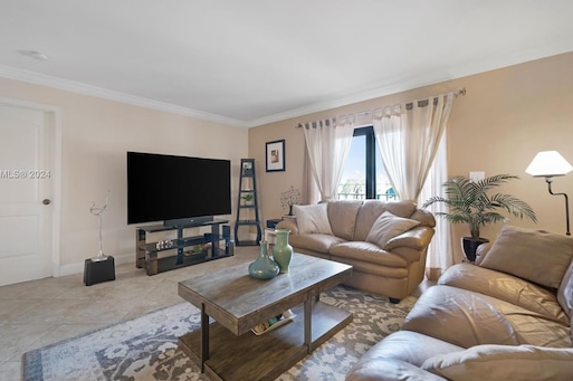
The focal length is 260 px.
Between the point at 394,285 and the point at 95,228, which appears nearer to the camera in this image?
the point at 394,285

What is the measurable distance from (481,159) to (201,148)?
13.1ft

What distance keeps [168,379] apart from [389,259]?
2052mm

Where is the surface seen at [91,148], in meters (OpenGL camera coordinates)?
(-2.63, 0.57, -3.30)

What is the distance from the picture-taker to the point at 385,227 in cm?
304

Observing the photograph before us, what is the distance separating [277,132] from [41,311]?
401cm

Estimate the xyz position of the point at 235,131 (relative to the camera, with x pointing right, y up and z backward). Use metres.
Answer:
(-1.06, 1.21, -5.20)

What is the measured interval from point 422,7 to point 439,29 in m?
0.44

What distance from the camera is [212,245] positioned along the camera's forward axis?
414 cm

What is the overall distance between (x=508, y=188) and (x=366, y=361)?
114 inches

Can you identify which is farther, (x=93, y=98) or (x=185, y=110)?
(x=185, y=110)

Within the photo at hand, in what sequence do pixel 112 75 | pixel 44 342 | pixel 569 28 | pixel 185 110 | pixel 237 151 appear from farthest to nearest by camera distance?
pixel 237 151
pixel 185 110
pixel 112 75
pixel 569 28
pixel 44 342

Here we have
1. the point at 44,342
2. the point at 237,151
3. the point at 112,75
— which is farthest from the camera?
the point at 237,151

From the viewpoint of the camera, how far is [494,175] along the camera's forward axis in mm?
3091

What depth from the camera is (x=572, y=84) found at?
2.68 metres

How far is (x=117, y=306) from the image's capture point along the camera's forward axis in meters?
2.44

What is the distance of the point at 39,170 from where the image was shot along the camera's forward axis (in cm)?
296

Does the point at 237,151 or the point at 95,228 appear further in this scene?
the point at 237,151

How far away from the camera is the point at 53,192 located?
3042 mm

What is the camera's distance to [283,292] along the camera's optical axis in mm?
1771

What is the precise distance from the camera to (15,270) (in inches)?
113

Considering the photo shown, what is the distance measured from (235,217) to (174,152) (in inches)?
68.3

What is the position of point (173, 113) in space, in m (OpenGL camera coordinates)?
(-1.88, 1.28, -4.14)
